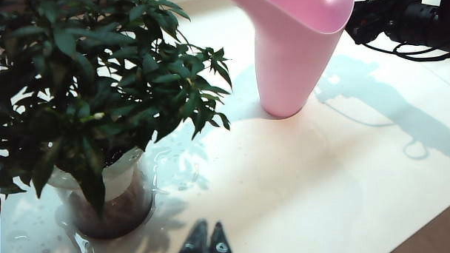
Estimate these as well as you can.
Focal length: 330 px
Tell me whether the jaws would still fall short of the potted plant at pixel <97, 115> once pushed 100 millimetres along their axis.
no
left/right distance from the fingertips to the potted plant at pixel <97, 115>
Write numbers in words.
sixty-five millimetres to the left
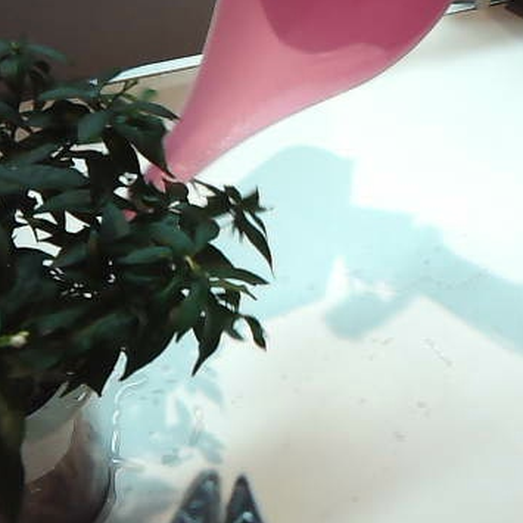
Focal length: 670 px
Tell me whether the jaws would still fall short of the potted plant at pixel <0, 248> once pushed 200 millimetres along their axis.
no
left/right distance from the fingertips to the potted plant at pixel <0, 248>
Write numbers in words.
eighty-one millimetres to the left
